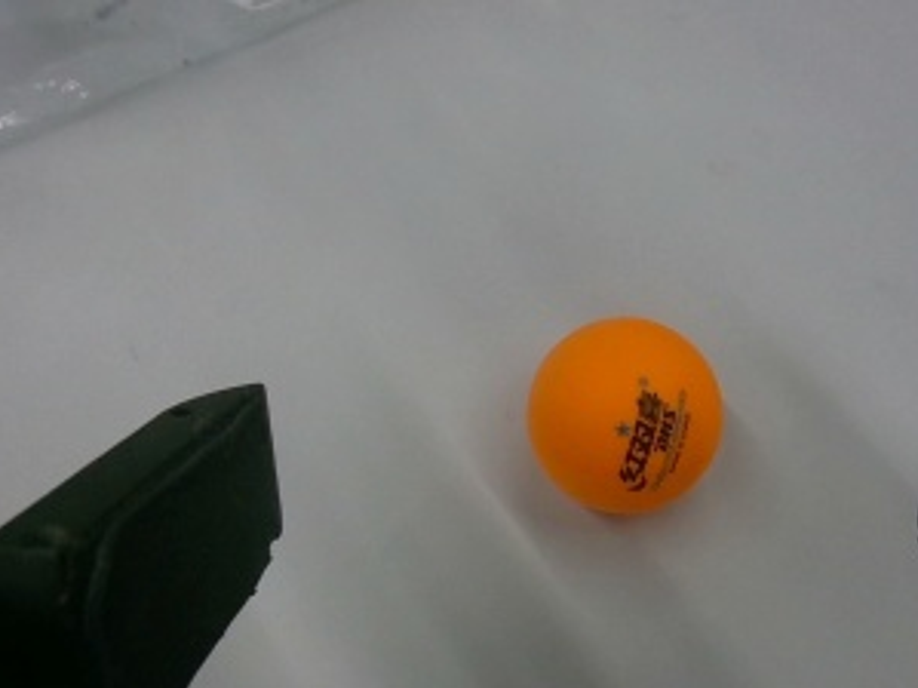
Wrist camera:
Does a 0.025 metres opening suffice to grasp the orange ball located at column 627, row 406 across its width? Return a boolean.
false
